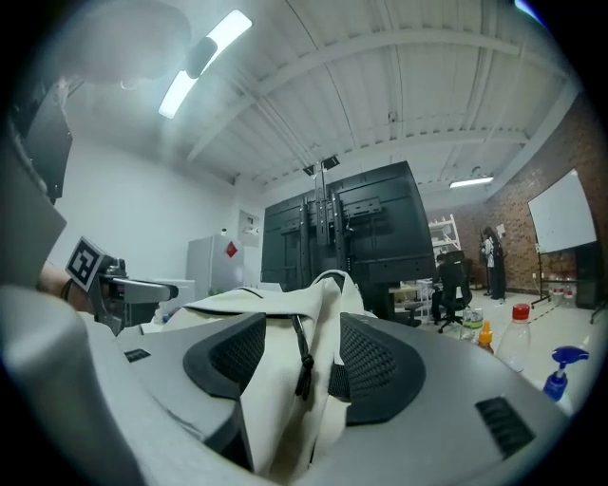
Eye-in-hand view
The spot at pixel (220, 244) — depth? (in centimeters) 154 cm
The spot at pixel (199, 282) — depth? (in centimeters) 143 cm
The spot at pixel (371, 137) — depth? (in centimeters) 177 cm
The spot at pixel (292, 189) — depth? (in centimeters) 315 cm
The spot at pixel (421, 155) — depth? (in centimeters) 196 cm
The spot at pixel (228, 262) — depth? (in centimeters) 161 cm
Say the depth of the spot at pixel (212, 166). (in centimeters) 210 cm
Find the real distance, not the image one, between the spot at pixel (199, 282) and the spot at pixel (371, 137). (in centimeters) 308 cm
